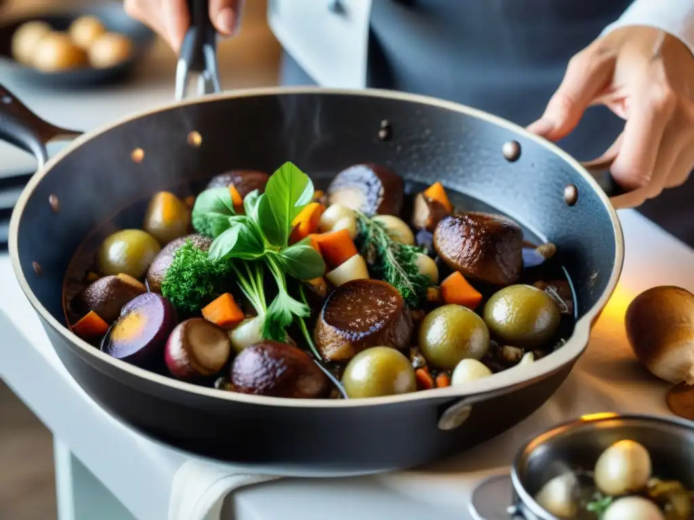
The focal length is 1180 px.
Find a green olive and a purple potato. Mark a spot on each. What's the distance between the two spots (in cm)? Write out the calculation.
Green olive: pixel (522, 315), depth: about 65.6 cm
Purple potato: pixel (141, 329), depth: about 62.5 cm
Difference in the image plane: about 20.7 cm
Depth difference = 65.6 - 62.5 = 3.1 cm
Total distance = sqrt(difference in the image plane^2 + depth difference^2) = sqrt(20.7^2 + 3.1^2) = 20.9 cm
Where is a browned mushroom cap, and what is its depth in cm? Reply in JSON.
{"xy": [362, 319], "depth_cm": 63.3}
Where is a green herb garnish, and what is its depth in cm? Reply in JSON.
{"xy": [263, 246], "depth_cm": 64.9}
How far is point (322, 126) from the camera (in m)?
0.838
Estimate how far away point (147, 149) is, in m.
0.794
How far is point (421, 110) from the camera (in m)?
0.821
